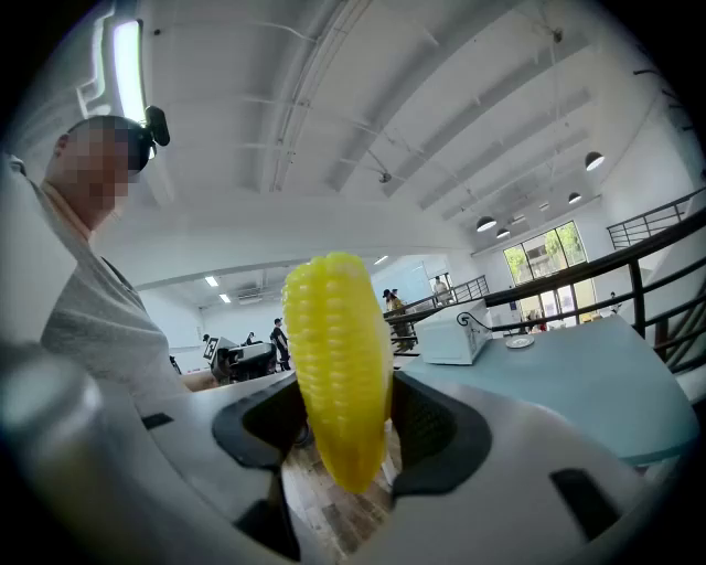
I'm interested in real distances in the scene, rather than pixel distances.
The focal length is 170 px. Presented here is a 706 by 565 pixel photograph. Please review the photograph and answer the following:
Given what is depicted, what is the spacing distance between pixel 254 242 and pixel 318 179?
1.631m

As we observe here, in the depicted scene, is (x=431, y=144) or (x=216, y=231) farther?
(x=431, y=144)

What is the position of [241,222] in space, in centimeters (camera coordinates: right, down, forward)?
(-156.6, -90.1, 200.5)

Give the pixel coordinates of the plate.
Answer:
(520,342)

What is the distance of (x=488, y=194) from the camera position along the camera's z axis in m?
3.847

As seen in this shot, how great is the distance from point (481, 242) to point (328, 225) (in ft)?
22.789

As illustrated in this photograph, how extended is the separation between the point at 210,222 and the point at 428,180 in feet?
14.886

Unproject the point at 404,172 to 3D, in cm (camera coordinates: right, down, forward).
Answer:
(112.1, -247.6, 313.5)

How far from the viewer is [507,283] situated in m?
5.603

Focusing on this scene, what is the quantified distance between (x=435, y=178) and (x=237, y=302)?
7.331 m

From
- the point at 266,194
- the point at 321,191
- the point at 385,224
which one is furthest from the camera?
the point at 385,224

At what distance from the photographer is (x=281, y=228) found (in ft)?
7.551

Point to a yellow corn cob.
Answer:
(335, 360)

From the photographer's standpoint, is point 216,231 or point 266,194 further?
point 266,194

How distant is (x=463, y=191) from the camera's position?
3963 mm

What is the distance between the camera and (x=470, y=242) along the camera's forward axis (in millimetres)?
6352

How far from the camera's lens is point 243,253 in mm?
1947

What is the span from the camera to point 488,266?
611.6 cm

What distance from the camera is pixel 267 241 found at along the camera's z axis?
2.151 metres
